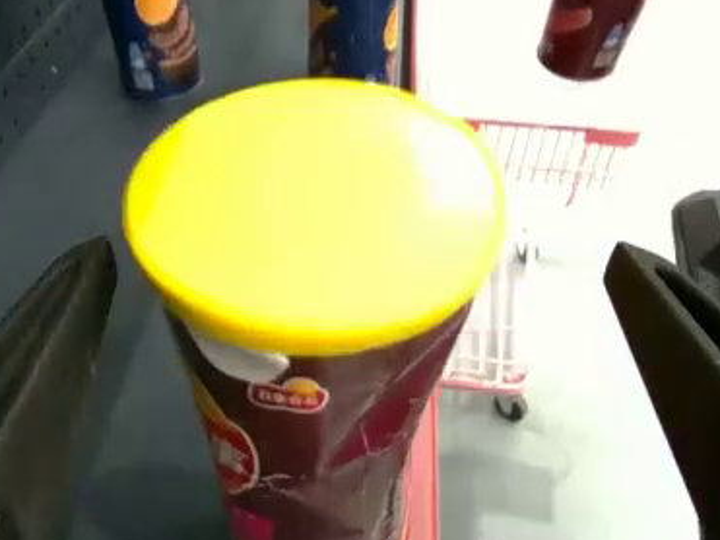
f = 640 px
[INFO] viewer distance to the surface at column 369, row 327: 3.8 inches.
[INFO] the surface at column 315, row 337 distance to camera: 3.8 inches.
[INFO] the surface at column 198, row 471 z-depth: 11.4 inches.
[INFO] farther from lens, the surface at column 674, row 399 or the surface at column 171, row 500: The surface at column 171, row 500.
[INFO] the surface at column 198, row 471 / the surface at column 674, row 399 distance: 9.3 inches.
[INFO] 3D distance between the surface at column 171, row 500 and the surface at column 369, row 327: 8.8 inches.
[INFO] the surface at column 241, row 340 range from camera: 3.9 inches.
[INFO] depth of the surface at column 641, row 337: 4.5 inches.
